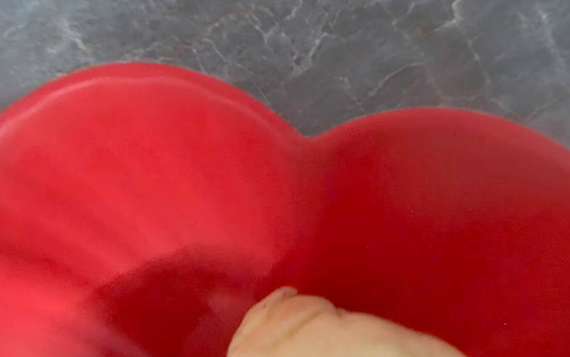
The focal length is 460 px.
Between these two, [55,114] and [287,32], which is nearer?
[55,114]

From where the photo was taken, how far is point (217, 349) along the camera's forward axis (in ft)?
0.490

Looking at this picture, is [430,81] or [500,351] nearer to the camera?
[500,351]

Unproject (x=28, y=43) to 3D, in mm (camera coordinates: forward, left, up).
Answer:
(166, 82, 41)

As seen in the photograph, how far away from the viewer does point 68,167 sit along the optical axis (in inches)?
4.39

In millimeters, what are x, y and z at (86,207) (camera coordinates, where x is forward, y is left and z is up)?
(119, 47, -7)

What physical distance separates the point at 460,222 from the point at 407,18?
6.7 cm

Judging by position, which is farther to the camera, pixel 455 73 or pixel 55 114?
pixel 455 73

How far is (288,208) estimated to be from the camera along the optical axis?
0.367 ft

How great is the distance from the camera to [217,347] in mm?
149

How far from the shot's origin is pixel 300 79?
14.4 cm

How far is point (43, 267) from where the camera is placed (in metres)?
0.128

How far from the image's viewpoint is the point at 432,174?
0.092m

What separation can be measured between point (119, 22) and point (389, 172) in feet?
0.352

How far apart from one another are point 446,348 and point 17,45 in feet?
0.525

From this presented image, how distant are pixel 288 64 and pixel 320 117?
1.9 centimetres

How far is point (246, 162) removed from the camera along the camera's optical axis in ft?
0.341

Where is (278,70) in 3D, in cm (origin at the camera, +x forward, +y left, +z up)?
(14.6, 0.1, 3.1)

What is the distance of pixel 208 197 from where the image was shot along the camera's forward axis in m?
0.119

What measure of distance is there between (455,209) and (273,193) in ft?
0.138
